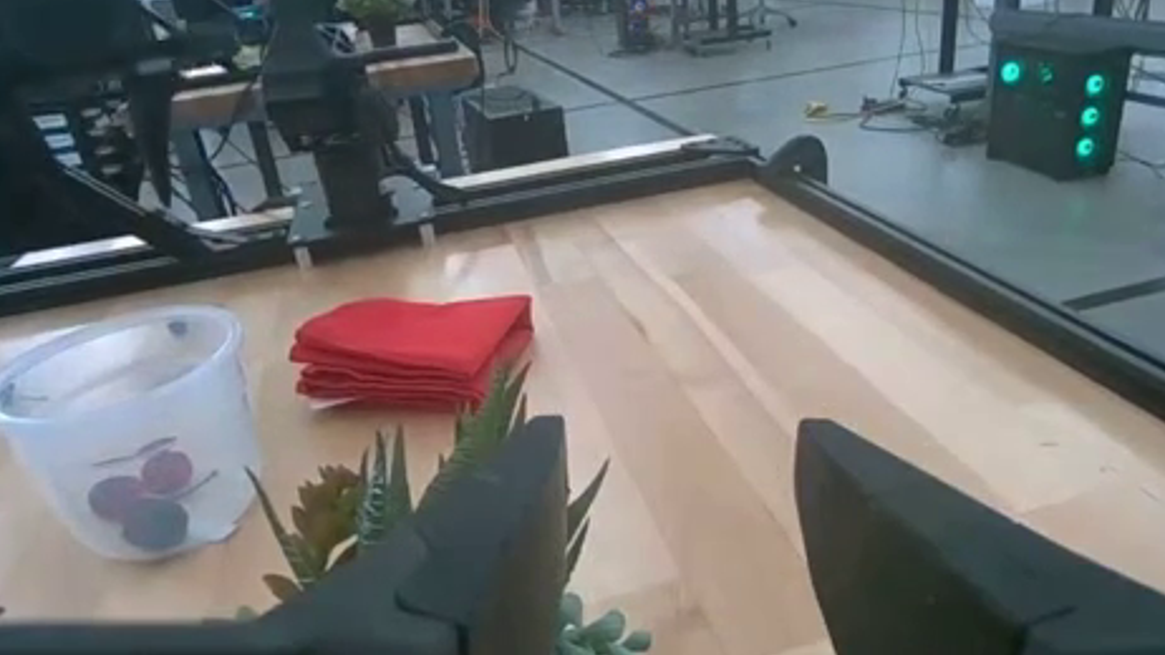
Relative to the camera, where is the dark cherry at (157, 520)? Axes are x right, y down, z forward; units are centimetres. [-20.7, 8.6, 36.7]
